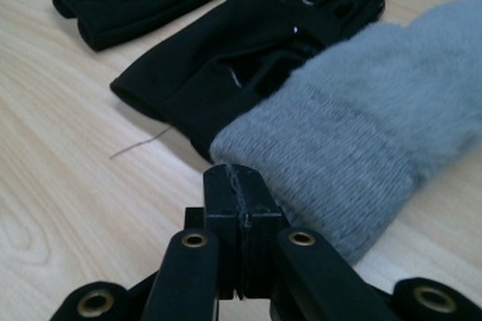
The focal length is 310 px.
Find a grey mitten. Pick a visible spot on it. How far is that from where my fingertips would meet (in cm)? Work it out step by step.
Where the fingertips would meet: pixel (226, 185), depth ≈ 11.2 cm
Grey mitten: pixel (369, 132), depth ≈ 13.8 cm
Forward = object depth - fingertip depth = 13.8 - 11.2 = 2.6 cm
Right of the fingertips ≈ 6.7 cm
Down from the fingertips ≈ -2.3 cm
Distance = √(forward² + right² + down²) = √(2.6² + 6.7² + (-2.3)²) = 7.5 cm
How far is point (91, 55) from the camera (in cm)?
22.4
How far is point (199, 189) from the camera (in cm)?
16.7
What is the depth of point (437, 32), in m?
0.168
